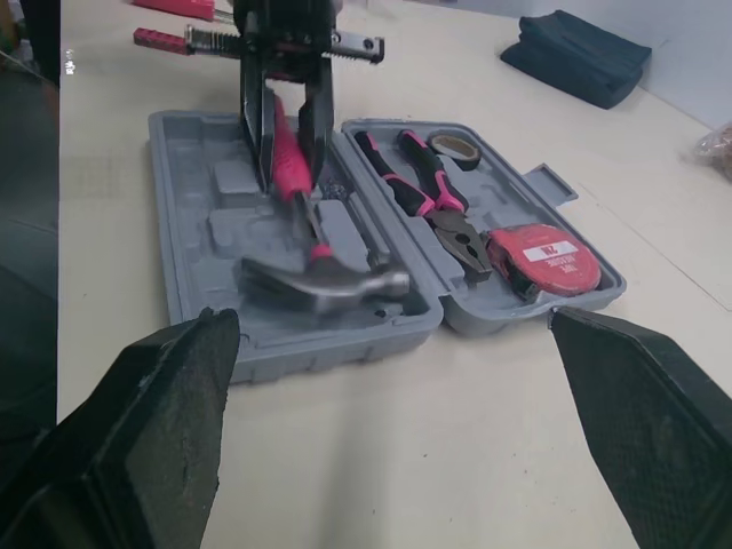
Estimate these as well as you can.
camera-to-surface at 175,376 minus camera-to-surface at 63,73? -10.6 in.
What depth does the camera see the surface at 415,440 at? 7.5 in.
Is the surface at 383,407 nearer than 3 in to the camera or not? No.
